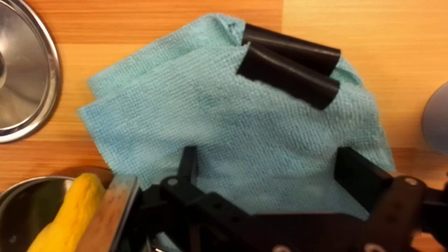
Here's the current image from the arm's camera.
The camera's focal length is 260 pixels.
[request] Judging by the image, how wide do you think the black double clip-like strip is?
[reply] around 30 mm
[request] From the image, estimate how long the black double clip-like strip really is.
[reply] around 53 mm
[request] How far off is the yellow vegetable from whoever took this picture?
[reply] around 131 mm
[request] Which is farther away in this picture, the black double clip-like strip or the metal lid at pixel <30, 70>?
[reply] the metal lid
